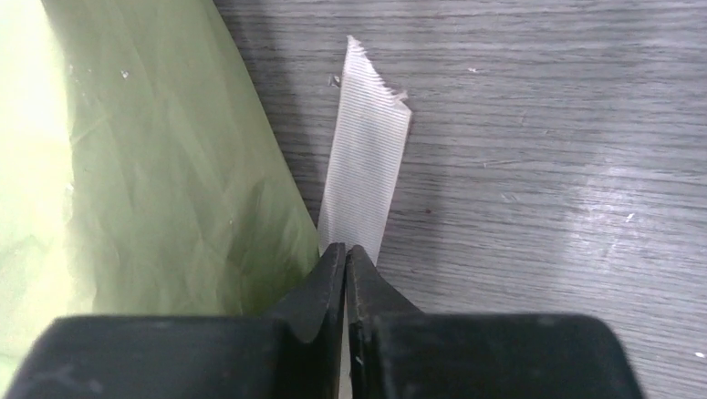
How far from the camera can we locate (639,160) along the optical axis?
11.5 cm

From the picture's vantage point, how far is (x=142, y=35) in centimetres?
9.0

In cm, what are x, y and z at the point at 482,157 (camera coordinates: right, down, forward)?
(4.2, -1.4, 12.8)

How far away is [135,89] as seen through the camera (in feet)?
0.285

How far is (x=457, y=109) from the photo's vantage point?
12.6cm

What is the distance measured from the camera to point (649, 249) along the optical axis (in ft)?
0.394

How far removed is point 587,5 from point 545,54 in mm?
15

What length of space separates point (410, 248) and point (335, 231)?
0.028 metres

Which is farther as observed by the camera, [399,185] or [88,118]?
[399,185]

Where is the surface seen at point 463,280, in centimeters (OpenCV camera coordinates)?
(3.9, 2.9, 14.0)

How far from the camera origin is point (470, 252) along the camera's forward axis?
0.450 ft

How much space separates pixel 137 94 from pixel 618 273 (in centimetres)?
14.5

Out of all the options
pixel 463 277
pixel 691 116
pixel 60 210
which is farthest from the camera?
pixel 463 277

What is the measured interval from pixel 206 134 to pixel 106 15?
0.033 m

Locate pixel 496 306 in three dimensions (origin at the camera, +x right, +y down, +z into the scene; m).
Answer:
(0.051, 0.038, 0.139)

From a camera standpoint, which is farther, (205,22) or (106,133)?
(205,22)

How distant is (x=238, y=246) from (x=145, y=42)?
0.055 meters

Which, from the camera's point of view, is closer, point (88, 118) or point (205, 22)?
point (88, 118)

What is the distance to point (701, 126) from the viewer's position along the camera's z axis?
109 mm

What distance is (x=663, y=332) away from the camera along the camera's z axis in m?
0.125

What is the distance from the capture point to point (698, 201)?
0.372 ft

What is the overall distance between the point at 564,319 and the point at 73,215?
85mm

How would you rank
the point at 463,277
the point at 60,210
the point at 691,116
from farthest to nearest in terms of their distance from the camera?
1. the point at 463,277
2. the point at 691,116
3. the point at 60,210
